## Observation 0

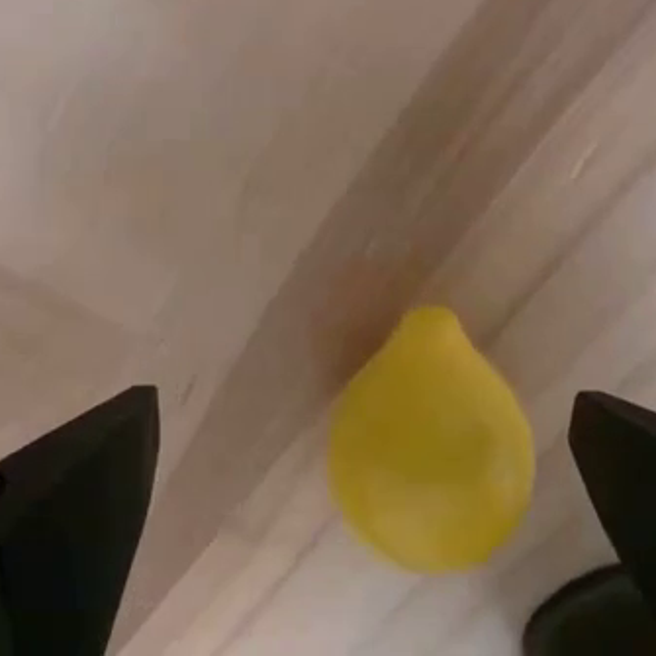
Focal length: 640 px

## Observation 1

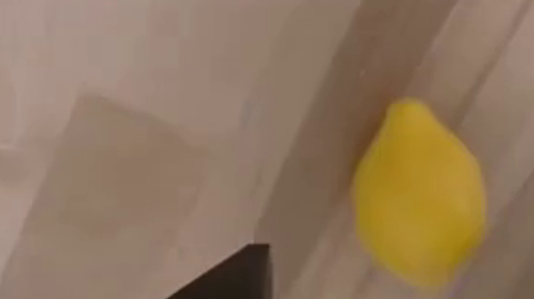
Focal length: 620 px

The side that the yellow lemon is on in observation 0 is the right.
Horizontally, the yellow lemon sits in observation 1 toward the right.
